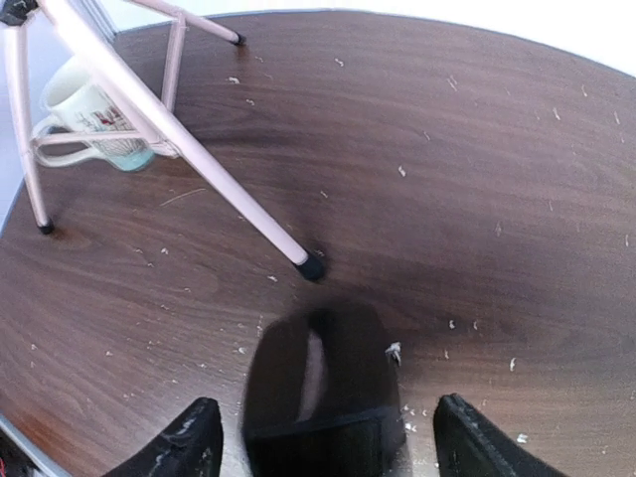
The distance between the lens and the surface at column 92, row 127 is 27.8 centimetres.
The distance between the lens and the surface at column 360, row 270 is 28.9 centimetres.
The distance between the lens and the surface at column 509, row 304 is 26.0 centimetres.
The distance between the lens and the surface at column 391, row 191 is 31.3 centimetres.
